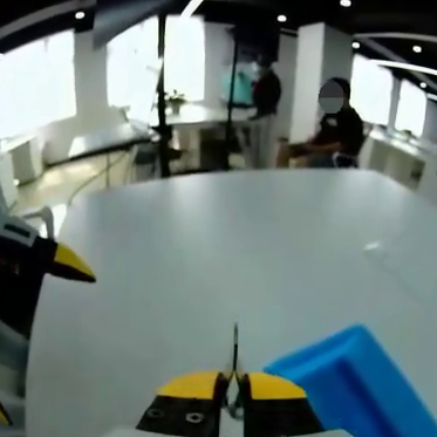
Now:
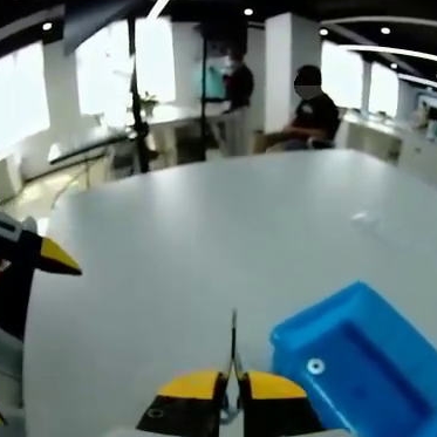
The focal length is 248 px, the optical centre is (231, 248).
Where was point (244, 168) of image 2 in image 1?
[263, 181]
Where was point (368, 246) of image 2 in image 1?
[377, 280]
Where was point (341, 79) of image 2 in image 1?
[370, 94]
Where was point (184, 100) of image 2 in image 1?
[212, 101]
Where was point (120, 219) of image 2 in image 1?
[135, 226]
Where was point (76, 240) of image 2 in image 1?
[92, 244]
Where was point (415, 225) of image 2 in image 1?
[427, 260]
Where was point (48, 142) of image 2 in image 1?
[72, 134]
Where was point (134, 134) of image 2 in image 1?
[157, 136]
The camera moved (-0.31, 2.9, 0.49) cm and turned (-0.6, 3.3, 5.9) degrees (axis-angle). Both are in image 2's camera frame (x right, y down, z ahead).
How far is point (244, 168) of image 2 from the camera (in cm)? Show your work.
Same point in image 1: (263, 181)
Lens distortion: small
With the camera's turn undone = (263, 181) rotated by (0.6, -3.3, -5.9) degrees = (242, 176)
Parallax in y = 176 - 168 = 8 px, too small to triangulate
Estimated depth ≈ 67.3 cm
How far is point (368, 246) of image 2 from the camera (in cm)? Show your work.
Same point in image 1: (377, 280)
Lens distortion: too large to triangulate
Estimated depth ≈ 37.5 cm
